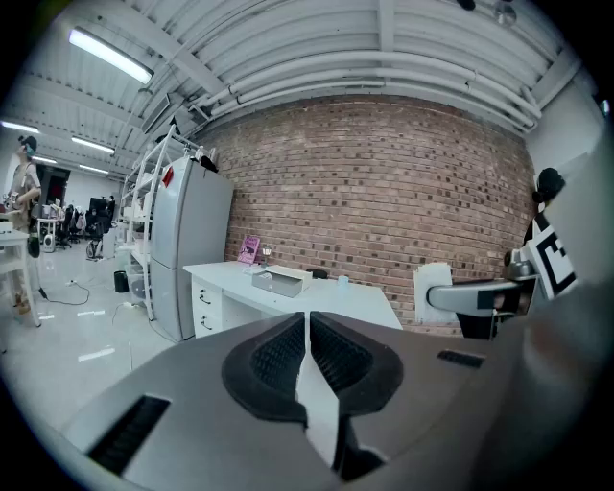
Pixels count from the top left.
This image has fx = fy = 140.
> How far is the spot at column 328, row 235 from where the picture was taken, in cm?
109.2 cm, roughly.
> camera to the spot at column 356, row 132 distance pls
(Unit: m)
I'd estimate 1.037 m.
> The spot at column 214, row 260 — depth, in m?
Approximately 1.201 m.
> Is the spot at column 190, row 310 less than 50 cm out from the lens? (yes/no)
no
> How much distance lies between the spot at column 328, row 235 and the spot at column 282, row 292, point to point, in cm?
Approximately 60.5 cm.
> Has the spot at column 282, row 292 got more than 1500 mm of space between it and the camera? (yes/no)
no
